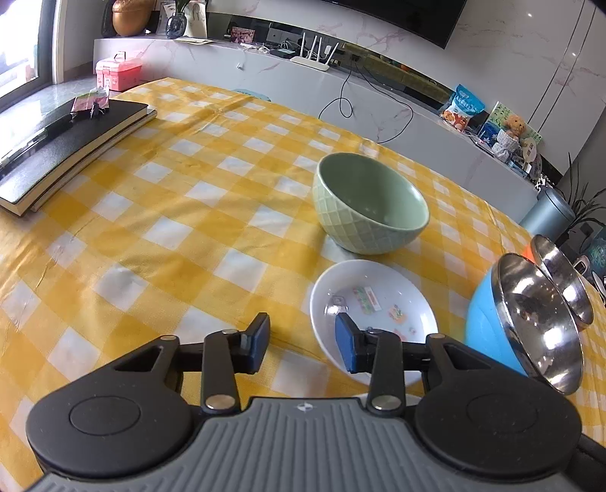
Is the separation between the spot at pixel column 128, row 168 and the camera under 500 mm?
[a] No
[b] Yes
b
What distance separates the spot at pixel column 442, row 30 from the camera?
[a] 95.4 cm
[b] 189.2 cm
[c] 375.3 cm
a
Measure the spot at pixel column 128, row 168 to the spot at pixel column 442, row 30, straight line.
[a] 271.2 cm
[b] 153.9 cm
b
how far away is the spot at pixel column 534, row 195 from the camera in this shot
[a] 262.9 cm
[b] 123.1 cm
b
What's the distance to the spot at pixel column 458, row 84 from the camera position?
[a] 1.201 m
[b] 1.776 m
a
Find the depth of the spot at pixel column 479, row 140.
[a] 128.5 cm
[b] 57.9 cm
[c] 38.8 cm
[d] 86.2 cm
a
